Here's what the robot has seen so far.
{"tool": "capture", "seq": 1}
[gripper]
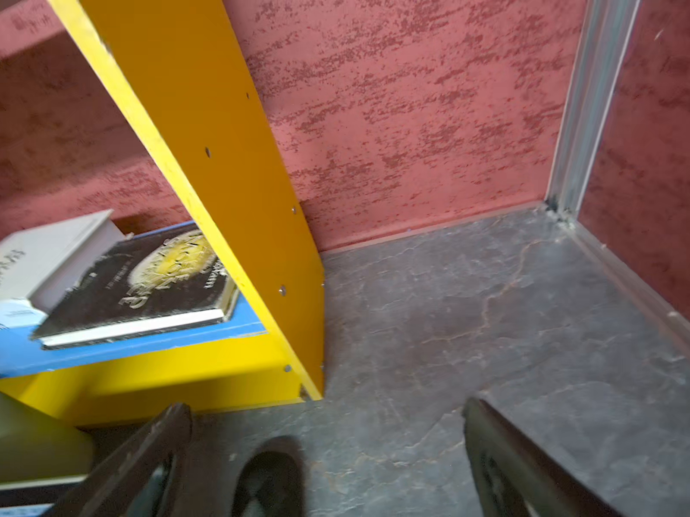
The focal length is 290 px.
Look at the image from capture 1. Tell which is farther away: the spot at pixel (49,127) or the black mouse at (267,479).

The spot at pixel (49,127)

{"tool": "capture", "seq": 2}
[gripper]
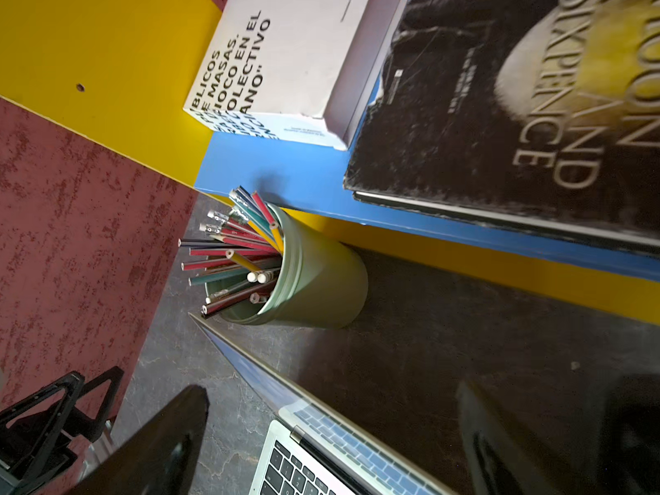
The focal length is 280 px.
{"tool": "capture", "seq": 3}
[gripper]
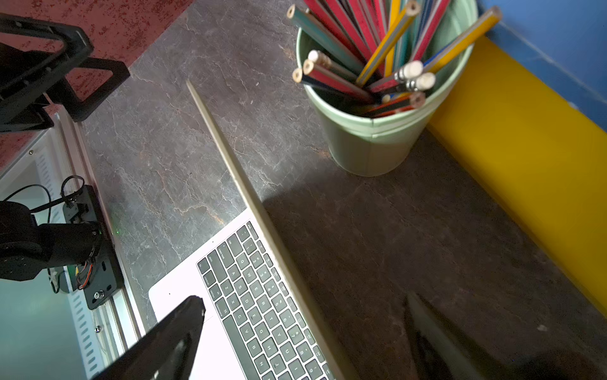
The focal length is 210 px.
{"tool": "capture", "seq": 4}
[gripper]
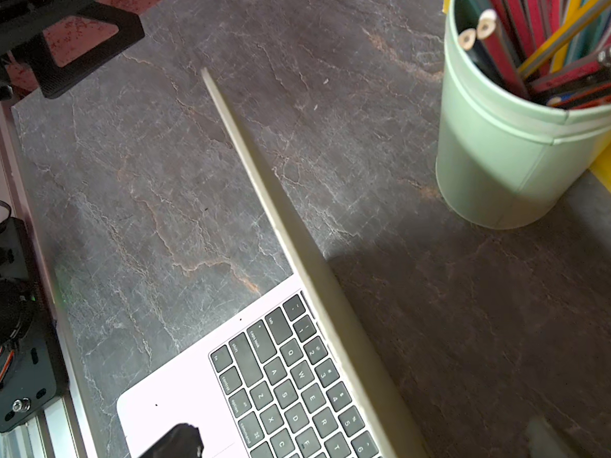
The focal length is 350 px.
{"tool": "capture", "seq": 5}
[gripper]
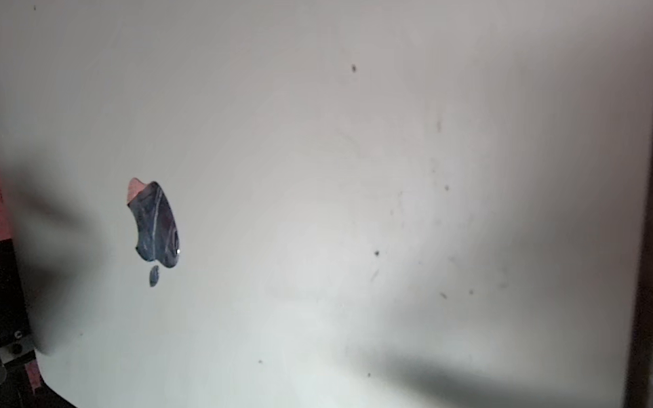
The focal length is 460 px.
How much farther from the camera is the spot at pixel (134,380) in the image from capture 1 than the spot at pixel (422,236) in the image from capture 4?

11.6 centimeters

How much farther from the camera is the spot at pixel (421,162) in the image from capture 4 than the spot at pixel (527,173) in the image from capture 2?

16.9 centimeters

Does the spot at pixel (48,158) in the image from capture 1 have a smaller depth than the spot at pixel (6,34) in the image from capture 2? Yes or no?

No

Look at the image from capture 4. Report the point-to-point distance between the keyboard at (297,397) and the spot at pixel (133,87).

About 37.9 centimeters

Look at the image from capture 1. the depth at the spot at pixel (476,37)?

About 36.4 centimeters

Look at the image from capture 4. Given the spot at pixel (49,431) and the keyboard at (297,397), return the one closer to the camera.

The keyboard at (297,397)

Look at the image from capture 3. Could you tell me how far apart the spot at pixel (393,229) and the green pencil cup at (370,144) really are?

About 13.5 centimeters

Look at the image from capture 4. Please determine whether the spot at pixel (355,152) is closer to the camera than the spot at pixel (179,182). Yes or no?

Yes

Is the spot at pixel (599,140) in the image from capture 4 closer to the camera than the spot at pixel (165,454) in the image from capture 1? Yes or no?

No

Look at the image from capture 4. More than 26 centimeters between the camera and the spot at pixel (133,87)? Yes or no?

Yes

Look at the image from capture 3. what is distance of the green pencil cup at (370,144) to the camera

About 15.6 centimeters

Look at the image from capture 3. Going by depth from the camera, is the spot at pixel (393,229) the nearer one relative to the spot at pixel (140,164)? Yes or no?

Yes

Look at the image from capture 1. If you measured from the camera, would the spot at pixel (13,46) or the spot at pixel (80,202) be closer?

The spot at pixel (13,46)

